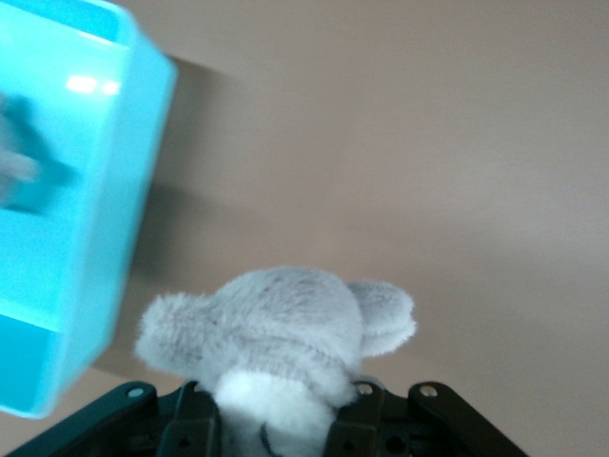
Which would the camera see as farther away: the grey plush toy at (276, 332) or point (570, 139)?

point (570, 139)

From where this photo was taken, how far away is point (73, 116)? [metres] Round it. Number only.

0.35

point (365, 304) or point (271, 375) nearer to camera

point (271, 375)

